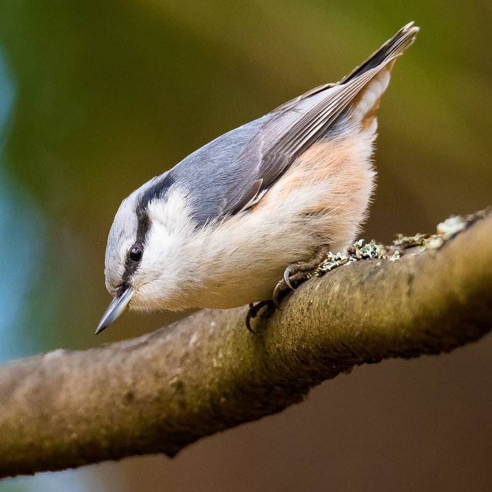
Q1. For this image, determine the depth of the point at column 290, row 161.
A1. approx. 23.4 cm

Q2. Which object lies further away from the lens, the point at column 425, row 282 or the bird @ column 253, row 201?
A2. the bird @ column 253, row 201

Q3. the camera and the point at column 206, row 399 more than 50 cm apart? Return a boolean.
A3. false

